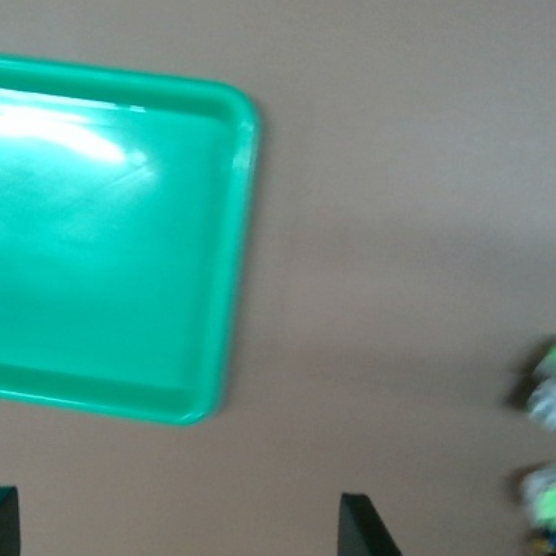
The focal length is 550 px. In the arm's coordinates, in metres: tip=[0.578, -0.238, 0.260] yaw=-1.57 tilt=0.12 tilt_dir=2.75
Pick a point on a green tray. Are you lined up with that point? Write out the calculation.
Green tray: pixel (25, 243)
Where the gripper would land: (215, 335)
Offset right in the image ≈ -0.145 m
Offset up in the image ≈ 0.069 m
Image right, in the arm's axes = (cos(yaw), sin(yaw)) = (cos(-1.57), sin(-1.57)) = (0.001, -1.000)
Image up, in the arm's axes = (-sin(yaw), cos(yaw)) = (1.000, 0.001)
Move = offset right × image right + offset up × image up = -0.145 × (0.001, -1.000) + 0.069 × (1.000, 0.001) = (0.069, 0.145) m
New position = tip + move = (0.578, -0.238) + (0.069, 0.145) = (0.647, -0.093) m
Distance to move = √(0.069² + 0.145²) = 0.161 m
Lined up (within 0.02 m)? 0.161 ≥ 0.02, so no
